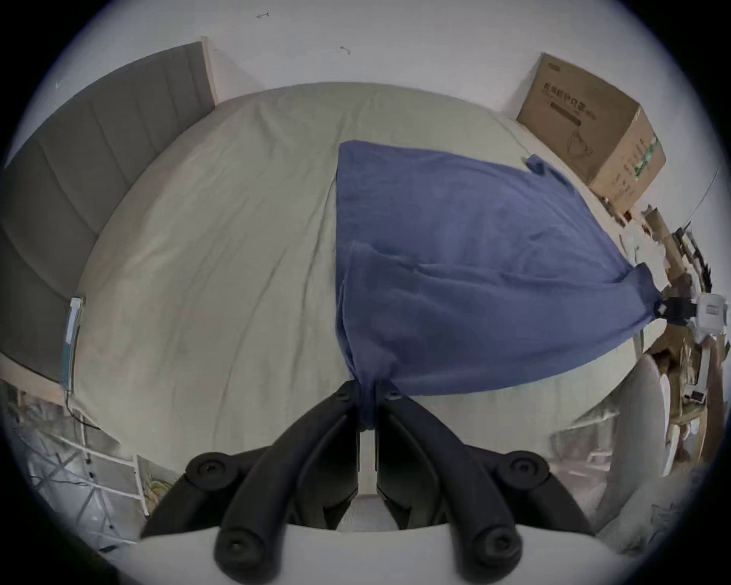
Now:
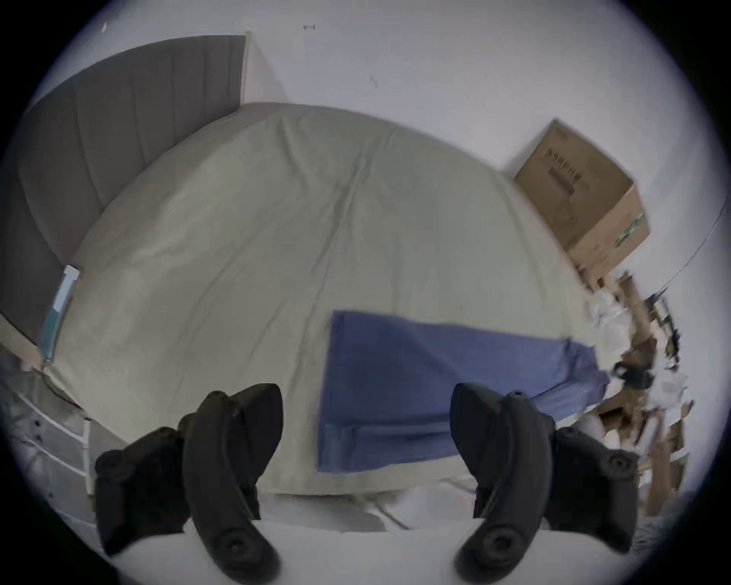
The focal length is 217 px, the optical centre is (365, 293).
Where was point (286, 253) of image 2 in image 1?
[274, 220]
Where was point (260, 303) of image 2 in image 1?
[250, 278]
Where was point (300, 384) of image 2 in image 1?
[305, 363]
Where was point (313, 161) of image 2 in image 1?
[294, 130]
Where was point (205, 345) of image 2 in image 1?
[197, 336]
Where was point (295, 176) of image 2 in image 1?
[276, 148]
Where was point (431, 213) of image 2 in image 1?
[433, 154]
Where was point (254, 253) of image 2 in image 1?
[239, 228]
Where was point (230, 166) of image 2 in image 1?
[210, 158]
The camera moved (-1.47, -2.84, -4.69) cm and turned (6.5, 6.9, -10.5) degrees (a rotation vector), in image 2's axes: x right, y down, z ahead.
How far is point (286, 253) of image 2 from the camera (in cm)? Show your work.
In image 1: (274, 220)
Lens distortion: too large to triangulate
Estimated depth ≈ 27.7 cm
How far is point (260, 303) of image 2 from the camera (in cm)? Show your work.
In image 1: (250, 278)
Lens distortion: too large to triangulate
Estimated depth ≈ 23.0 cm
